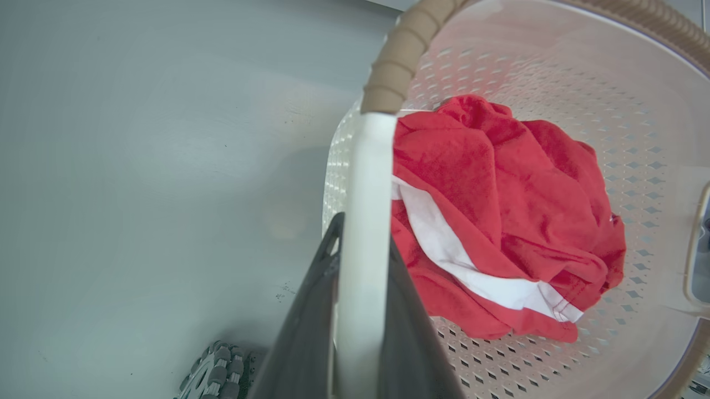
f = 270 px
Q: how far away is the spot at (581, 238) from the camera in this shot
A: 7.2in.
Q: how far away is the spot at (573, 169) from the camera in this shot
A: 7.5in.
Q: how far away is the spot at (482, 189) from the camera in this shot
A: 7.0in.
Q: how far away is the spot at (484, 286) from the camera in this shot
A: 7.1in.
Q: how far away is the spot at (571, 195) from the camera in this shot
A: 7.1in.
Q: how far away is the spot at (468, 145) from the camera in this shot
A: 7.2in.
